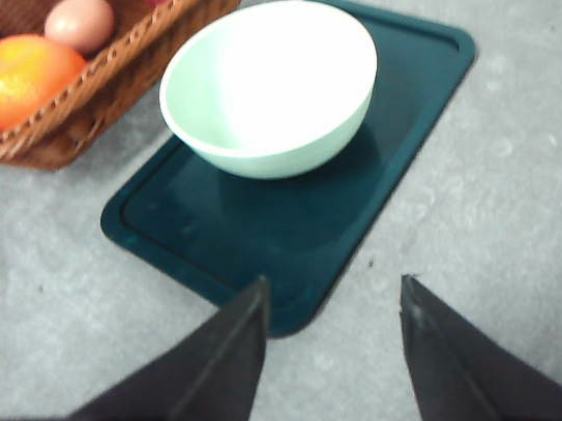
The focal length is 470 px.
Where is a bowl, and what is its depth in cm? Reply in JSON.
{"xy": [267, 88], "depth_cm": 34.2}
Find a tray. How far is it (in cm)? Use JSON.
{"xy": [304, 233], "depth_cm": 28.7}
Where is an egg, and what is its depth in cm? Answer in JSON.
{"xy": [81, 20], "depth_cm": 37.4}
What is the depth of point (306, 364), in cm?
24.7
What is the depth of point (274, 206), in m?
0.302
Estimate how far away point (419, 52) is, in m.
0.364
